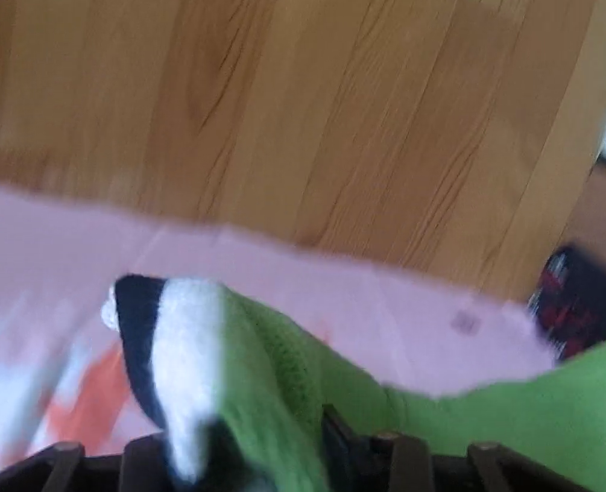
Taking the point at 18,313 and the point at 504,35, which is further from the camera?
the point at 504,35

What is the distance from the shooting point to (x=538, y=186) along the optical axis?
1.642 feet

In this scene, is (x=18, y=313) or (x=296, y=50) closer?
(x=18, y=313)

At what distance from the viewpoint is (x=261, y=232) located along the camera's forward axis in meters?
0.496

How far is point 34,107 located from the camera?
405 mm

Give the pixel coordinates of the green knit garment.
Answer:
(567, 414)

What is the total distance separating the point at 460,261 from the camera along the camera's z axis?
53.1 centimetres

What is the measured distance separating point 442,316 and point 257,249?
0.206 metres

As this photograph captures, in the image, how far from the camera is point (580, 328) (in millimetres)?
434

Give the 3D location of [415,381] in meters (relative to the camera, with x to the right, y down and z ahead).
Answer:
(0.090, 0.105, 0.338)

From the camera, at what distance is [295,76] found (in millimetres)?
431

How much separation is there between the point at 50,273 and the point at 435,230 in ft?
1.332

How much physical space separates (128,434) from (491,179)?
458mm

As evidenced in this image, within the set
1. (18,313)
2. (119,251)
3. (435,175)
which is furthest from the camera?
(435,175)

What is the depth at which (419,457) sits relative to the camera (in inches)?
3.34

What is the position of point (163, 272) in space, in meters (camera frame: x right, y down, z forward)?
(-0.116, 0.021, 0.363)

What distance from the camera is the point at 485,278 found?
0.542 m

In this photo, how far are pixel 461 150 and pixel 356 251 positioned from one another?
6.65 inches
